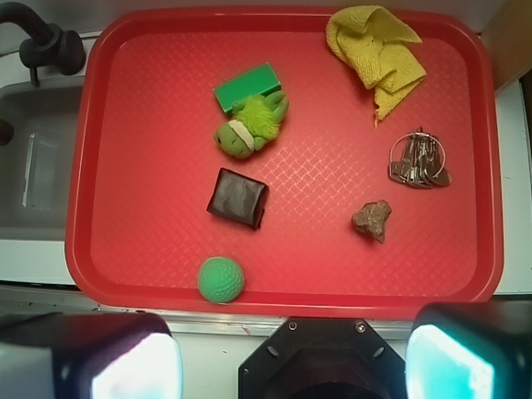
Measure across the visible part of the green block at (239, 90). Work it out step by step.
Physical size ≈ 6.0 cm
Edge pixels: (218, 101), (275, 74)
Size in pixels = √((275 - 218)² + (101 - 74)²) = 63 px
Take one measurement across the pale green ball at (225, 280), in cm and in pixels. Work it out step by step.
Physical size ≈ 4.0 cm
Edge pixels: (198, 280), (244, 280)
Size in pixels = 244 - 198 = 46 px
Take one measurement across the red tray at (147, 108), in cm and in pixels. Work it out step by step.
Physical size ≈ 41.5 cm
Edge pixels: (74, 158), (498, 167)
Size in pixels = √((498 - 74)² + (167 - 158)²) = 424 px
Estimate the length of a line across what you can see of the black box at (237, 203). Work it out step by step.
Physical size ≈ 4.1 cm
Edge pixels: (231, 219), (247, 177)
Size in pixels = √((247 - 231)² + (219 - 177)²) = 45 px
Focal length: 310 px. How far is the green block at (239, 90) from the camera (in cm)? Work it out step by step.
Distance = focal length · physical size / size in pixels = 310 · 6.0 / 63 = 29.5 cm
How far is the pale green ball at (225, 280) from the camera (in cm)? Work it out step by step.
Distance = focal length · physical size / size in pixels = 310 · 4.0 / 46 = 27.0 cm
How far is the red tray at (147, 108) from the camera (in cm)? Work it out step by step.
Distance = focal length · physical size / size in pixels = 310 · 41.5 / 424 = 30.3 cm
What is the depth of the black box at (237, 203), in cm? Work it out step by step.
Distance = focal length · physical size / size in pixels = 310 · 4.1 / 45 = 28.2 cm
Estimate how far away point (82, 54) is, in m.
0.311
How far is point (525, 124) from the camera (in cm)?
30.2
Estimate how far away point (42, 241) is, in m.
0.309
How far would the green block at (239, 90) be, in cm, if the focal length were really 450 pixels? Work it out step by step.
Distance = focal length · physical size / size in pixels = 450 · 6.0 / 63 = 42.9 cm
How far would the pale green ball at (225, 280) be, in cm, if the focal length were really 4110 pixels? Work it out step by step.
Distance = focal length · physical size / size in pixels = 4110 · 4.0 / 46 = 357.4 cm
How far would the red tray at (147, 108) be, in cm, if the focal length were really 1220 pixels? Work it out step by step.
Distance = focal length · physical size / size in pixels = 1220 · 41.5 / 424 = 119.4 cm
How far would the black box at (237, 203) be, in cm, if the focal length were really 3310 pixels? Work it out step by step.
Distance = focal length · physical size / size in pixels = 3310 · 4.1 / 45 = 301.6 cm
